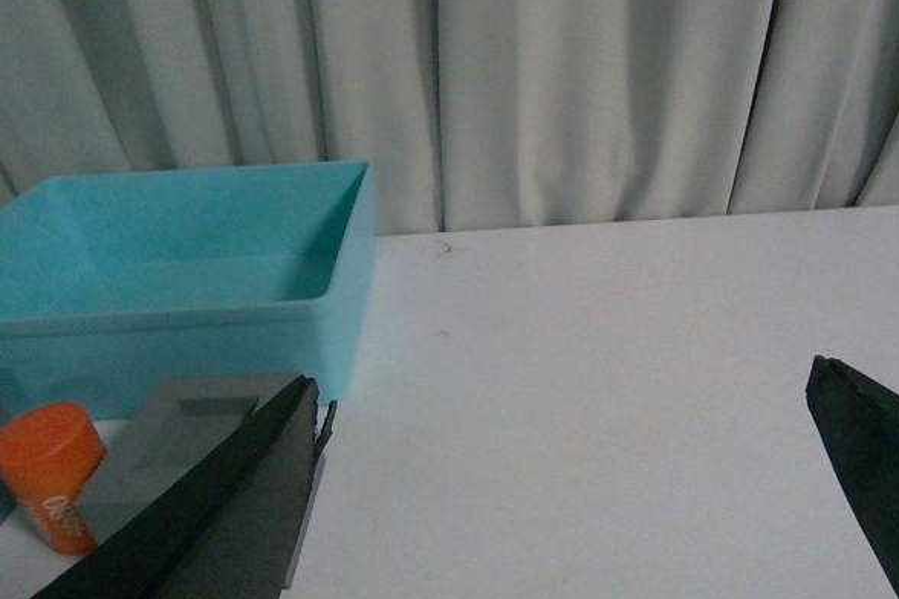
Hey, is the square-recess cube near (176, 436) within 47 cm of your fingertips right now? True or false? True
Hey, is the cylinder near (49, 472) within 80 cm of your fingertips right now? True or false? True
